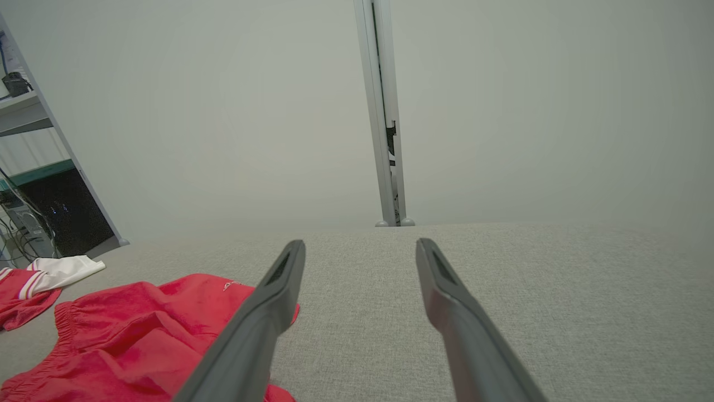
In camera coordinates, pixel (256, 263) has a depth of 0.405m.
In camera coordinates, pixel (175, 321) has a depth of 0.244m.
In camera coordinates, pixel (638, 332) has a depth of 0.215m.
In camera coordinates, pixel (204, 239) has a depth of 0.547m.
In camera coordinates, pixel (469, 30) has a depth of 0.554m.
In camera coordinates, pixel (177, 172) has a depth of 0.824m.
